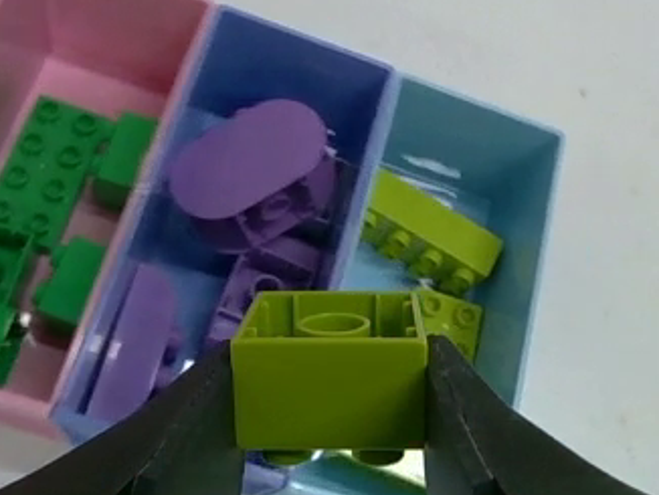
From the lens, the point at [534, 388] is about 36.1 centimetres away.
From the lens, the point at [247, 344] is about 12.7 centimetres away.
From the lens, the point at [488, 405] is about 10.4 centimetres away.
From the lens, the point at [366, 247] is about 36.0 centimetres away.
